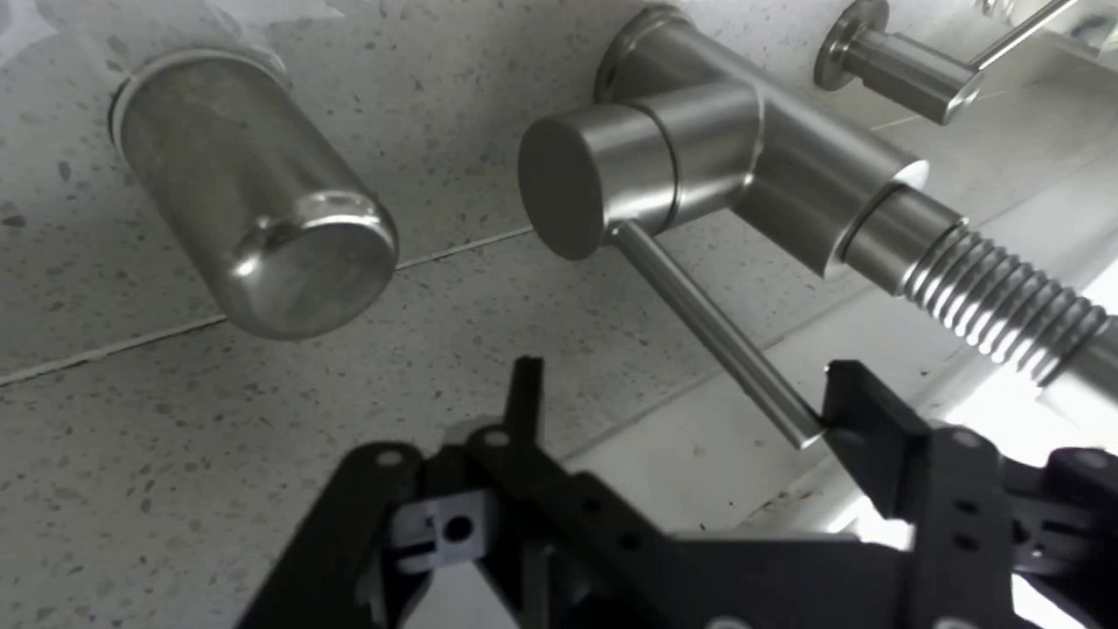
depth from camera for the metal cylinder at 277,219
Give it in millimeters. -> 131 mm.
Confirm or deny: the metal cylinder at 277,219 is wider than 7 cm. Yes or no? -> No.
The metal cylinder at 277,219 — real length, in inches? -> 3.0 in.
